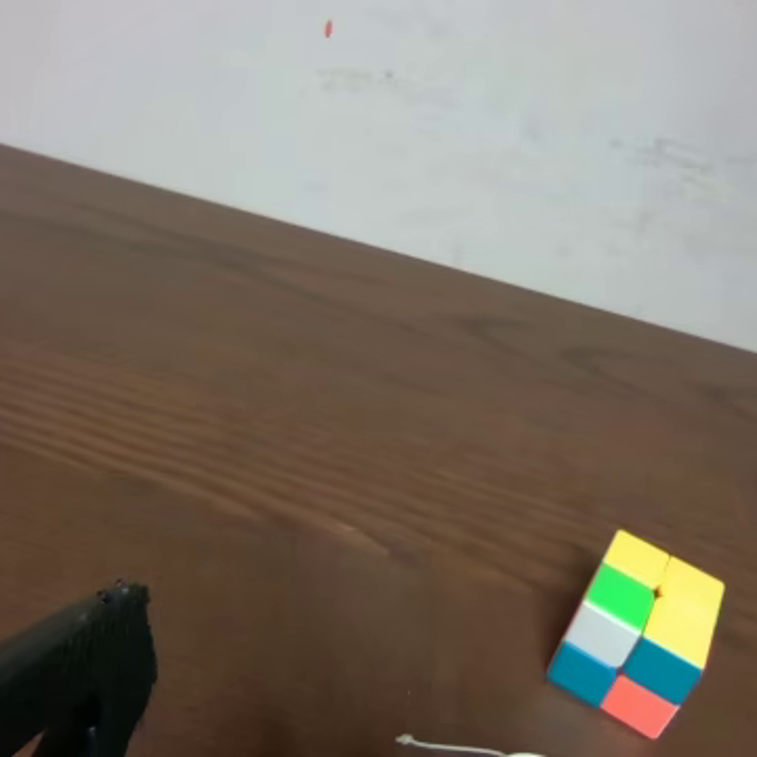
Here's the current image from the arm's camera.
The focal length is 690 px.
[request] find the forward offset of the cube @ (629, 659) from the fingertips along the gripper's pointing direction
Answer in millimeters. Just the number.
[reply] 116
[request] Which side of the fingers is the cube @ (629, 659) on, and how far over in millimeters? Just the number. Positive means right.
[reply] 62
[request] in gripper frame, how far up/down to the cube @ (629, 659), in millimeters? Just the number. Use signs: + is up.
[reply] -138
